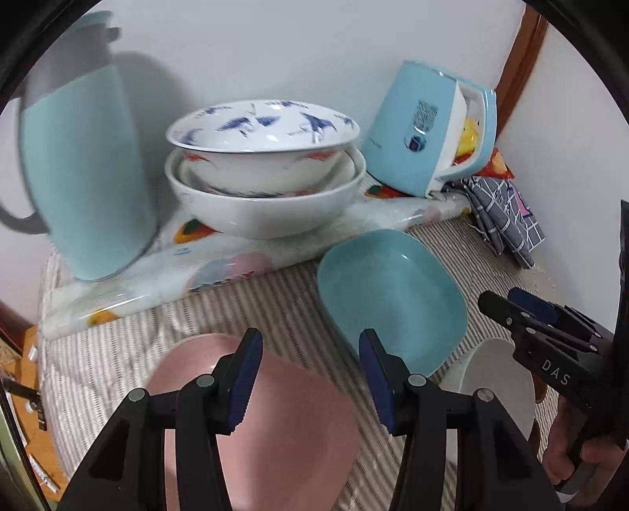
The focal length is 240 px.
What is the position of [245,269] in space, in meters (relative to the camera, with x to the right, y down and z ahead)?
(-0.055, -0.003, 0.198)

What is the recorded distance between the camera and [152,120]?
19.6 cm

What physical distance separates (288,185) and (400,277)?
149 mm

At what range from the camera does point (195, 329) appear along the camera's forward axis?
7.10 inches

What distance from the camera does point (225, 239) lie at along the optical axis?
0.219m

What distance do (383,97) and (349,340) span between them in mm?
385

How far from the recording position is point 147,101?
17.3 cm

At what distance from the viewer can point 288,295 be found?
0.215 m

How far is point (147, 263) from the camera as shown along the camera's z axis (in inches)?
7.42

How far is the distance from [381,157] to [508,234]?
246mm

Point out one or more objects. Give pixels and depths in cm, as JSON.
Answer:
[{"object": "pink plate", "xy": [275, 425], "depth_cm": 14.1}]

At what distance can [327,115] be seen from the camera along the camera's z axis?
0.767 feet

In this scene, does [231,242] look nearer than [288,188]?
No

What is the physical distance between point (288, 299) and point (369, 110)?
340 millimetres

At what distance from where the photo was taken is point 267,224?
0.592ft

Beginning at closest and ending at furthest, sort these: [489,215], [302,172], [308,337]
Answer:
1. [302,172]
2. [308,337]
3. [489,215]

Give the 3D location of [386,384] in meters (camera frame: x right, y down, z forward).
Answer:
(0.026, 0.039, 0.075)

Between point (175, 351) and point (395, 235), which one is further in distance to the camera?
point (395, 235)
